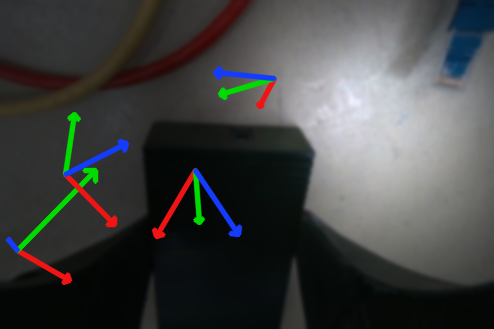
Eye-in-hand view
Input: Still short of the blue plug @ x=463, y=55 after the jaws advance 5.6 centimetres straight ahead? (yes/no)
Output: no
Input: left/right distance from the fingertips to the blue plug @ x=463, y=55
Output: right: 9.0 centimetres
